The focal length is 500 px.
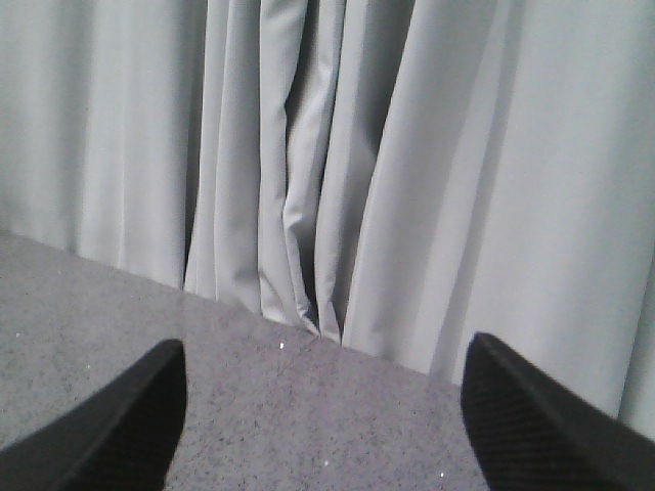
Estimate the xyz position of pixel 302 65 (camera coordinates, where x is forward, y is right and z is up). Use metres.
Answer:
(0.545, -0.031, 0.183)

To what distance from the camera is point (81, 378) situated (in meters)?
0.453

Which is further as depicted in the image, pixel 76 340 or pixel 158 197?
pixel 158 197

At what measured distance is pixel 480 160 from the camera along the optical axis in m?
0.528

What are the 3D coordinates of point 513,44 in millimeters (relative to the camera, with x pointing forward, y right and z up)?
(504, 182, 190)

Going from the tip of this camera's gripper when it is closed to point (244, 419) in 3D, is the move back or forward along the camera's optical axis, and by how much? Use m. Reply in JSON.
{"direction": "forward", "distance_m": 0.316}

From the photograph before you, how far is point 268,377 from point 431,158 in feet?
0.922

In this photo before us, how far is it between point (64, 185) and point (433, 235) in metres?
0.527

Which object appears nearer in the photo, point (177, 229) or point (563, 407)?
point (563, 407)

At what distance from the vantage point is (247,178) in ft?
1.960

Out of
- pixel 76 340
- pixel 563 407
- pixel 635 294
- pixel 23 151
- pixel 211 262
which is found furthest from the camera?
pixel 23 151

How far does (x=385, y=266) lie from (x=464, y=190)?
117 millimetres

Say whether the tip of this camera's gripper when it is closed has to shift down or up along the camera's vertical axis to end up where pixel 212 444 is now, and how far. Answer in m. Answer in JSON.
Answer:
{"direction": "down", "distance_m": 0.135}

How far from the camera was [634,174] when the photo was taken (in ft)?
1.472

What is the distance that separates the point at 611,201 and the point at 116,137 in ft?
1.968

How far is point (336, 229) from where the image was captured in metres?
0.552

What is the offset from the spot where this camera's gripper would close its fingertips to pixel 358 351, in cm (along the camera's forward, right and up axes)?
(46.4, 3.1, -10.4)

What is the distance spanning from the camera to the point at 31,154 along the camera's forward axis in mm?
723

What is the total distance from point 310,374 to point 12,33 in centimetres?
61.6

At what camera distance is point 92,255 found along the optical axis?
72.8cm

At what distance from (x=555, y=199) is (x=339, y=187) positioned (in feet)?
0.706

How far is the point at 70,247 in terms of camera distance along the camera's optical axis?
74.7 cm

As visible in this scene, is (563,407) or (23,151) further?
(23,151)

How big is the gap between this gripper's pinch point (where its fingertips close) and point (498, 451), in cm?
3.9

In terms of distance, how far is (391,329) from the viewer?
57.9 centimetres

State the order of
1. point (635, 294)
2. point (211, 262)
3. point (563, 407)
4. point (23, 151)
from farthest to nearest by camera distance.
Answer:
1. point (23, 151)
2. point (211, 262)
3. point (635, 294)
4. point (563, 407)

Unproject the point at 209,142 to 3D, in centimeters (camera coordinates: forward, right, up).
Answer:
(59.6, -14.5, 10.9)
